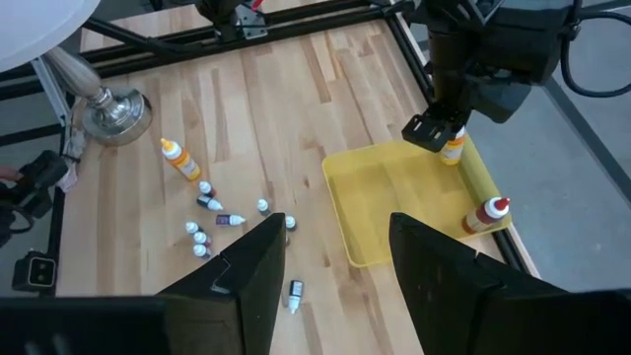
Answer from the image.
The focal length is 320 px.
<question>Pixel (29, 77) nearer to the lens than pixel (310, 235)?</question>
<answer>No</answer>
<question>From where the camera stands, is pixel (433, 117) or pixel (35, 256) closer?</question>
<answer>Pixel (433, 117) is nearer.</answer>
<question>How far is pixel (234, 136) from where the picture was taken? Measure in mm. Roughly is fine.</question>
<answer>I'd say 637 millimetres.</answer>
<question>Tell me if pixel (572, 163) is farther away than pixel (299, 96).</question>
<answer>Yes</answer>
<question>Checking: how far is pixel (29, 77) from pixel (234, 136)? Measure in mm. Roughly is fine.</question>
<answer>My estimate is 513 millimetres.</answer>
